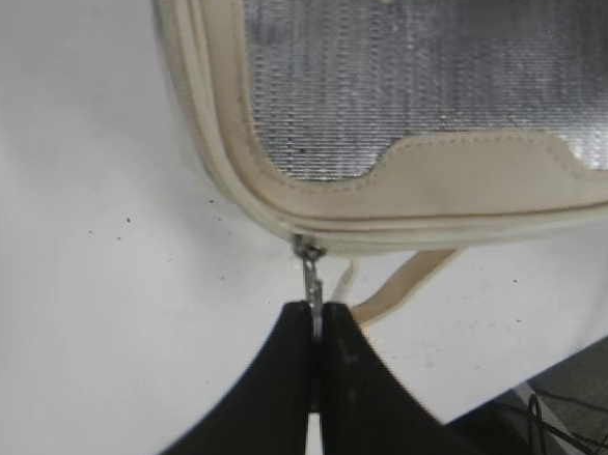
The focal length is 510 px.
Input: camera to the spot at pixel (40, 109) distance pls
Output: 296mm
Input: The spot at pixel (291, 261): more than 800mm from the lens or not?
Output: no
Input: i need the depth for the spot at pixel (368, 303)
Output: 329mm
